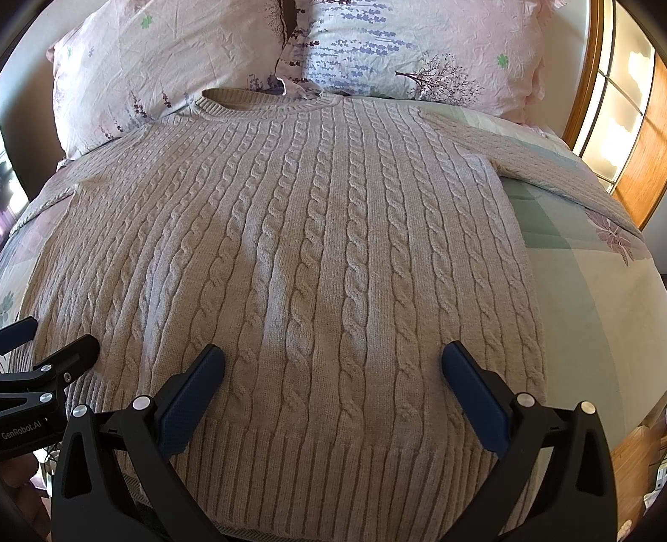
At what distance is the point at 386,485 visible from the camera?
0.078 meters

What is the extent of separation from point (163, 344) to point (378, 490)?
0.396ft

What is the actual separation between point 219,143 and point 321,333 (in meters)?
0.235

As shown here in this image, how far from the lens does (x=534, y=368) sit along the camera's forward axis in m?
0.101

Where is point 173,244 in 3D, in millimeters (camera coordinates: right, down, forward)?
(-104, -17, 145)

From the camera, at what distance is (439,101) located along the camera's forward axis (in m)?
0.320

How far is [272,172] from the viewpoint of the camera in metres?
0.194

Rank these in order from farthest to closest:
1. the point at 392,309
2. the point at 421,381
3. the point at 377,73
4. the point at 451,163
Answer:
the point at 377,73, the point at 451,163, the point at 392,309, the point at 421,381

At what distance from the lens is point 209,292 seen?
0.128 metres

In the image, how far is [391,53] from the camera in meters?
0.277

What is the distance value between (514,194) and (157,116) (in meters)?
0.523

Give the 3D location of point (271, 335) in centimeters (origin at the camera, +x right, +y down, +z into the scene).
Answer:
(-2.9, 3.0, 11.6)

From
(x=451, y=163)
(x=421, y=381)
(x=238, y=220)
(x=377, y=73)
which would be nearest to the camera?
(x=421, y=381)

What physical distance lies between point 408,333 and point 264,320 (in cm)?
6.9

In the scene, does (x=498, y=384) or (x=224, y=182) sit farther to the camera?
(x=224, y=182)

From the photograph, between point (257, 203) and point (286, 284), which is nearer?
point (286, 284)

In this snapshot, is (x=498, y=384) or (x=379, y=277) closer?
(x=498, y=384)

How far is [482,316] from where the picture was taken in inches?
4.75

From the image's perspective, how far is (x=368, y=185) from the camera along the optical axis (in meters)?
0.182

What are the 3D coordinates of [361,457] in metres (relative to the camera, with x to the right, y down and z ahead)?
(0.011, 0.076, 0.086)

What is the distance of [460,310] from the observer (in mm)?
123

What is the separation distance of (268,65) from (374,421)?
0.446m

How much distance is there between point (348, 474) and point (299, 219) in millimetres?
141
